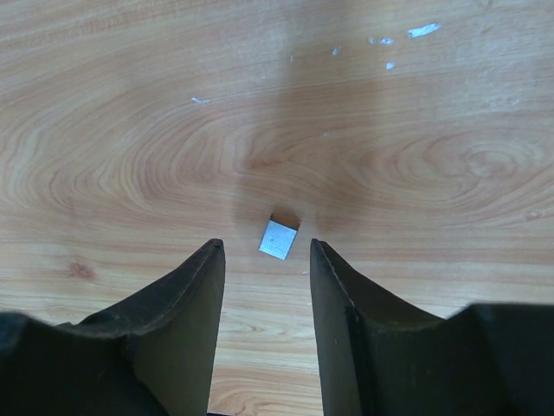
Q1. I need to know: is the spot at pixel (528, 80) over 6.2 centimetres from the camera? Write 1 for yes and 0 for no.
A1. 1

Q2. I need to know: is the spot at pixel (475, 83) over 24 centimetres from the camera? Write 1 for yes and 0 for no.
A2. 0

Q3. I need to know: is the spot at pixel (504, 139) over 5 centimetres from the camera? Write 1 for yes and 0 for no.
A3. 1

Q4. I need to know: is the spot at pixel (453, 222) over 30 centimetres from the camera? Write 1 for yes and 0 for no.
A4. 0

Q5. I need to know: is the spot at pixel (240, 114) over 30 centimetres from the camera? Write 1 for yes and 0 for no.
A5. 0

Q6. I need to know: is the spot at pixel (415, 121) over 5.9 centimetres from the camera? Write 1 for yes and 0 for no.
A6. 1

